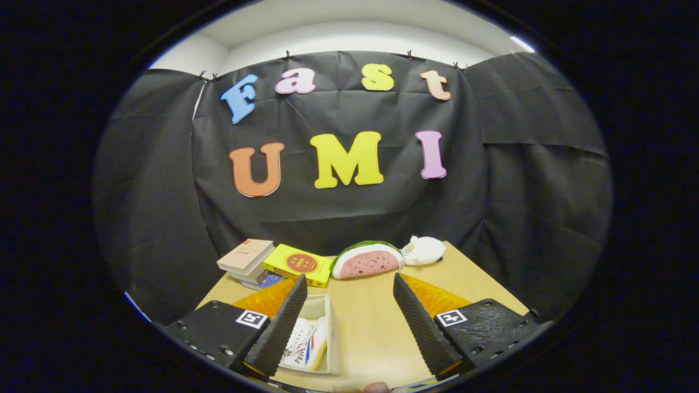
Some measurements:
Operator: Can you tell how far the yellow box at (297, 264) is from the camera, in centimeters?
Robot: Roughly 61.4 centimeters.
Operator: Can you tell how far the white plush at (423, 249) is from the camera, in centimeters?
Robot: Roughly 65.5 centimeters.
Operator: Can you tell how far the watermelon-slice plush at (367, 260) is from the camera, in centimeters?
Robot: Roughly 62.5 centimeters.
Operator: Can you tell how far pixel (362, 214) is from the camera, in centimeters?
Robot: Roughly 90.8 centimeters.
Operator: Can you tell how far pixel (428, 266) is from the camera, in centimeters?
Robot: Roughly 64.9 centimeters.
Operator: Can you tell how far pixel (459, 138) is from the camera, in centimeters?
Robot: Roughly 89.5 centimeters.
